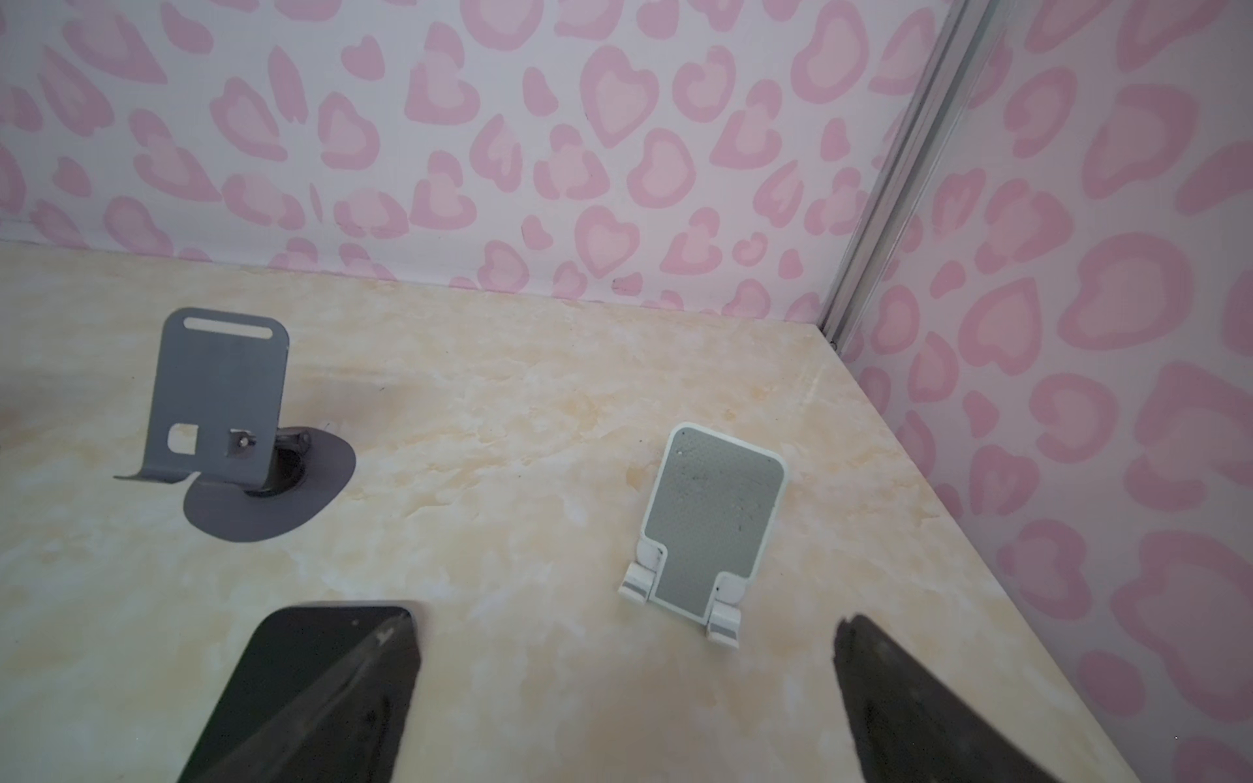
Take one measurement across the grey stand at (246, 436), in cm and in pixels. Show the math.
Real span ≈ 12.2 cm
Opposite edges: (216, 536), (281, 324)
Span in pixels = √((281 - 216)² + (536 - 324)²) = 222 px
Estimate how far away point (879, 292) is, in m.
0.506
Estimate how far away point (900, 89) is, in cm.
42.6
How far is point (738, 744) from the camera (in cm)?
20.4
